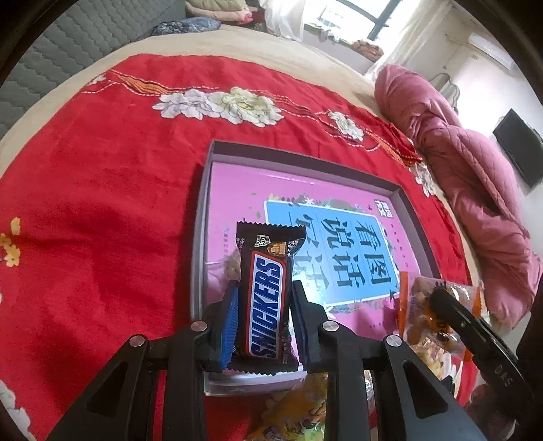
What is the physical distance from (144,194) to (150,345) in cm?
13.9

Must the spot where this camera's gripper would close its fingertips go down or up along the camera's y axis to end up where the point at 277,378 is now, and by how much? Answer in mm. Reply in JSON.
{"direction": "down", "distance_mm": 66}

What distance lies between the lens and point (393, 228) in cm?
27.0

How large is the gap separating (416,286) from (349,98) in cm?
68.3

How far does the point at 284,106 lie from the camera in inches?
13.10

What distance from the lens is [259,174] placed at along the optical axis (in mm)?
232

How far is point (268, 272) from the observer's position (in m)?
0.109

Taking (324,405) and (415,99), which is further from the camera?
(415,99)

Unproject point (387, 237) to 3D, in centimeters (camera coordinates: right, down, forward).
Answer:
(16.6, 0.7, 25.5)

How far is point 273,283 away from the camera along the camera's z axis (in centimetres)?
10.6

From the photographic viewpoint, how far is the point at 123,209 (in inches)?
5.58

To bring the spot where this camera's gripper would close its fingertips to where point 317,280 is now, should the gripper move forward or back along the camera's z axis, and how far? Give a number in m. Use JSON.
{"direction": "forward", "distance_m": 0.055}

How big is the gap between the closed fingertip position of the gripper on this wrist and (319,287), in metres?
0.072

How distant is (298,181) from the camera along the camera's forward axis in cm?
24.9

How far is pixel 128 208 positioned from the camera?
14.5cm

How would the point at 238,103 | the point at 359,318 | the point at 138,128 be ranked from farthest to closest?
the point at 238,103 > the point at 138,128 > the point at 359,318

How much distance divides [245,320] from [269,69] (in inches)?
22.26

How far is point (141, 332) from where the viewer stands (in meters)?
0.116

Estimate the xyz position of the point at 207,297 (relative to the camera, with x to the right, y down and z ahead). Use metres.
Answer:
(-0.045, 0.049, 0.148)

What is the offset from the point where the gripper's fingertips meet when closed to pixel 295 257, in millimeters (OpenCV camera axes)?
(26, -11, 61)

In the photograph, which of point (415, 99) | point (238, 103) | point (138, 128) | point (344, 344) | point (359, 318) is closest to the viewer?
point (344, 344)

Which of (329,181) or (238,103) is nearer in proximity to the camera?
(329,181)

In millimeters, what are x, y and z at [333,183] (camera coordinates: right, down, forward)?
(90, -68, 271)

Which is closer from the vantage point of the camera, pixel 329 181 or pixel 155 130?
pixel 155 130

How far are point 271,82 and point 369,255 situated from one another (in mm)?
407

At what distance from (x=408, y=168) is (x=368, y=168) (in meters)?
0.208

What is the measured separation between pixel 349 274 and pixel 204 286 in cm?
14.1
